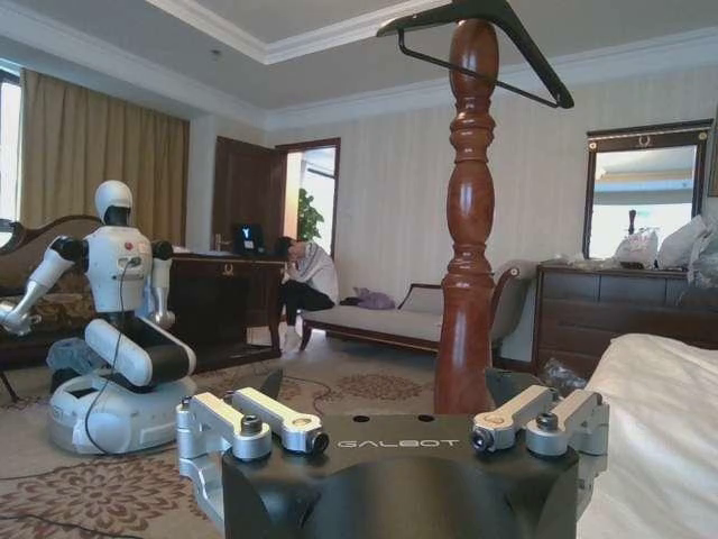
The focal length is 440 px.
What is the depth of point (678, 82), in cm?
299.6
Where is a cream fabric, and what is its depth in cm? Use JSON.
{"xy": [85, 137], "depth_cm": 408.6}
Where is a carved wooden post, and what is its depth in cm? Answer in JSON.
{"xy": [465, 348], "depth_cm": 72.8}
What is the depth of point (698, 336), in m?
2.544
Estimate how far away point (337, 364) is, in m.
3.424
